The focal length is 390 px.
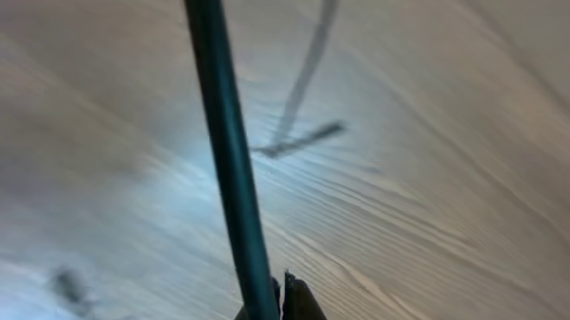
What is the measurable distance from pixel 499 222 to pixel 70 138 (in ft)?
1.822

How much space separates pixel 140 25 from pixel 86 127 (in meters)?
0.114

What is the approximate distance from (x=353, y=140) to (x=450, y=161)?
14.9 cm

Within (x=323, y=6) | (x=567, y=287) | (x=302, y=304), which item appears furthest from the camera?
(x=567, y=287)

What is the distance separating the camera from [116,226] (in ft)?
1.281

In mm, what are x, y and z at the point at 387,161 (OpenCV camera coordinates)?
(129, 2, 484)

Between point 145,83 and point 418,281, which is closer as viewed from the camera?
point 145,83

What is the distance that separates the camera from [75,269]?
381 millimetres

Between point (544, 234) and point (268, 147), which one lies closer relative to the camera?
point (268, 147)

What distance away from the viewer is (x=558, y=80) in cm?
55.5

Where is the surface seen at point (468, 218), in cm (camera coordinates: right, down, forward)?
(25.4, 8.1, 53.1)

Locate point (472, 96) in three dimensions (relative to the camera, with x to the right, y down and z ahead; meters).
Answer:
(0.252, -0.086, 0.517)

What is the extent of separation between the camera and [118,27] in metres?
0.377

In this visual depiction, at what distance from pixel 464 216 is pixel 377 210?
141 millimetres

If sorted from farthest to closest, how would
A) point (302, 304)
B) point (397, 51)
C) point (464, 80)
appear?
point (464, 80)
point (397, 51)
point (302, 304)

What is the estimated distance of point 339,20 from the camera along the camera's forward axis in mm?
449

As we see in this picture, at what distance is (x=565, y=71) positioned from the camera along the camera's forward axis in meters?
0.556

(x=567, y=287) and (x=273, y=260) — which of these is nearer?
(x=273, y=260)

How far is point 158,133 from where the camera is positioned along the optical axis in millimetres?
397

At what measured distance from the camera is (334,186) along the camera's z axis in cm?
46.3

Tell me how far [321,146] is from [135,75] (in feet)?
0.705

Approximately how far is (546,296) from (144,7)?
2.265 feet

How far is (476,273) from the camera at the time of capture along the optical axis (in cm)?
54.4
